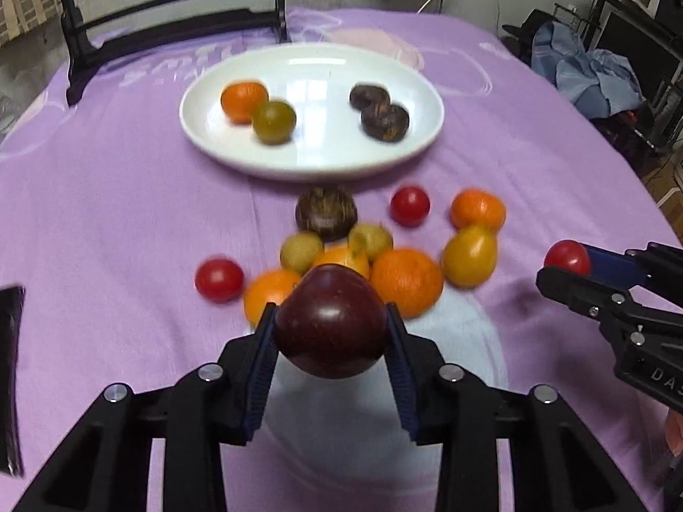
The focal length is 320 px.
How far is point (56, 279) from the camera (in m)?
0.180
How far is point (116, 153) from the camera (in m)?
0.264
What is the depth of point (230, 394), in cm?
7.0
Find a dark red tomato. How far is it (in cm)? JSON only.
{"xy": [219, 279], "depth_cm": 17.6}
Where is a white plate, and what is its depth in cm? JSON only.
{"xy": [315, 78], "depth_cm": 35.1}
